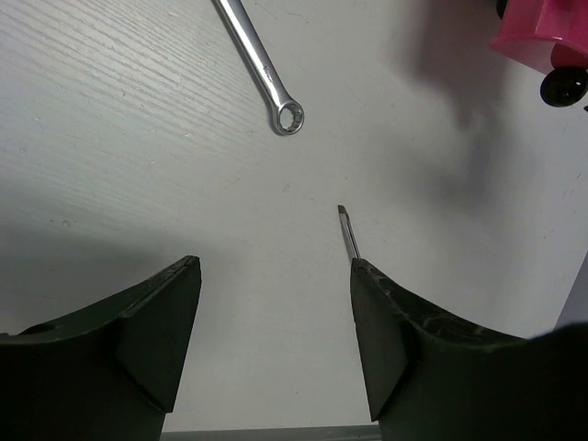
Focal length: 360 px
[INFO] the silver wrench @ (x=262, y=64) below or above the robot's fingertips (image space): above
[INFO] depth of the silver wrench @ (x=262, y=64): 0.229 m
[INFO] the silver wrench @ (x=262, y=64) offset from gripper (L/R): 0.012 m to the left
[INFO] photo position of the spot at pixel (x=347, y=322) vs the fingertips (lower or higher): lower
